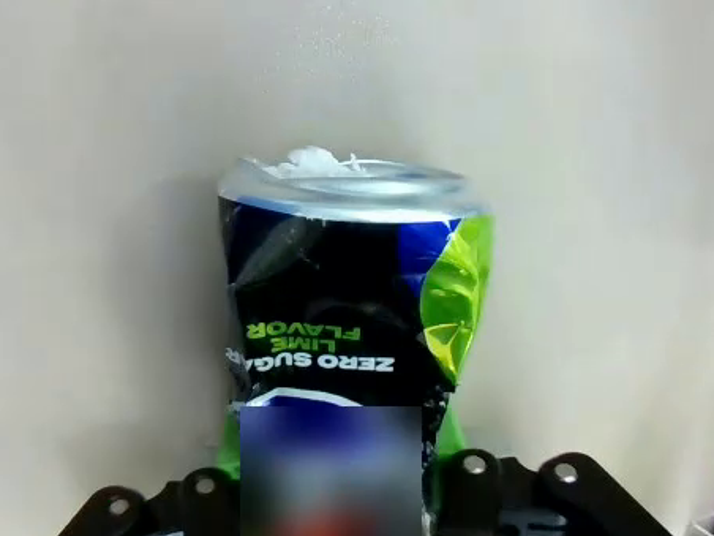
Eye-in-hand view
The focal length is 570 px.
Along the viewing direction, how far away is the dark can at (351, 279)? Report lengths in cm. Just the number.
9.8
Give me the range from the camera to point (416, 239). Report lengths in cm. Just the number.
9.5
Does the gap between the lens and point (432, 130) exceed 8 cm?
Yep.
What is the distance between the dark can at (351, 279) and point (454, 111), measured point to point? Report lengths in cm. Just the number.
6.5
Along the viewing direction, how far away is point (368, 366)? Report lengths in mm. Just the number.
105
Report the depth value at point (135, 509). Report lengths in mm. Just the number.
96
